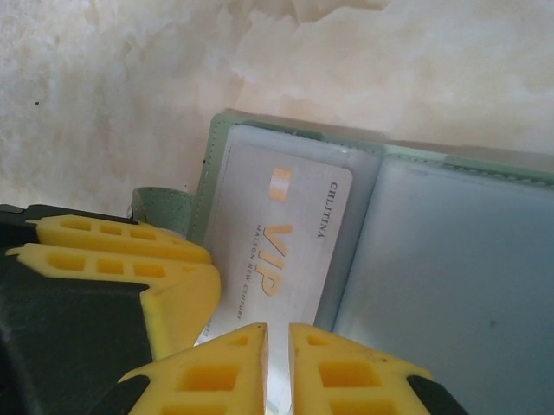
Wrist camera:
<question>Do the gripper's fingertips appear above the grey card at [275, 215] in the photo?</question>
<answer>No.</answer>
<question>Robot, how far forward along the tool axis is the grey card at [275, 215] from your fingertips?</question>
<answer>Along where the gripper points, the separation between its tips and the grey card at [275, 215] is 39 millimetres.</answer>
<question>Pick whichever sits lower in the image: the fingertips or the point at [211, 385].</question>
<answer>The point at [211, 385] is lower in the image.</answer>
